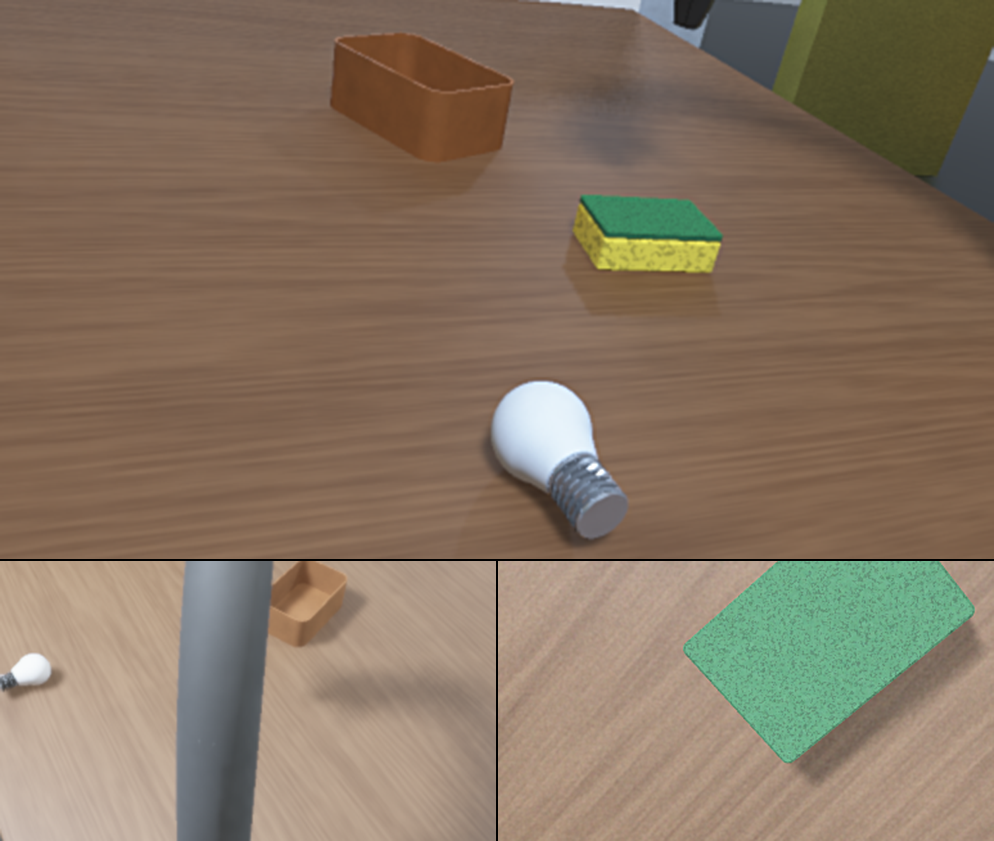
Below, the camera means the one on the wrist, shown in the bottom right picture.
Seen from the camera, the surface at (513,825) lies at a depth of 12.5 inches.
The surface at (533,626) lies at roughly 11.7 inches from the camera.
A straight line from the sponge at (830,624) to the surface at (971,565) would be 2.5 inches long.
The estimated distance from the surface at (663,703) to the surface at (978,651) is 5.0 inches.
